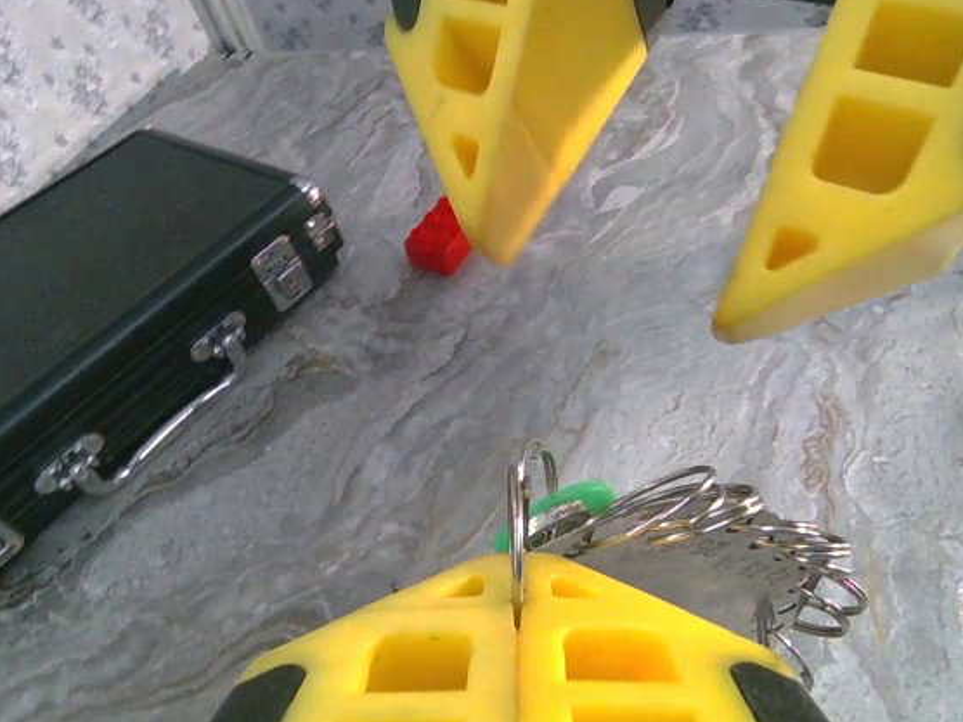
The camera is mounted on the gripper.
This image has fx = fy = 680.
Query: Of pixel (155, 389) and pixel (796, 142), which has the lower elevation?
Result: pixel (155, 389)
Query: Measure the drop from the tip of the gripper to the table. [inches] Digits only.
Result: 7.3
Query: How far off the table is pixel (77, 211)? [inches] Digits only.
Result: 2.6
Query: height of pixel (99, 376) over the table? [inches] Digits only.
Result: 2.3
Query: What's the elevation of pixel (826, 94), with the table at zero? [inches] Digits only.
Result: 9.1
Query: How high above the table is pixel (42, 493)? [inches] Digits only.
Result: 1.2
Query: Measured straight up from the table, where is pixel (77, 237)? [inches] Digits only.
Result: 2.7
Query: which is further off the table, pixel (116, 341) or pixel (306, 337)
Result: pixel (116, 341)
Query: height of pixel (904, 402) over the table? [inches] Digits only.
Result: 0.0
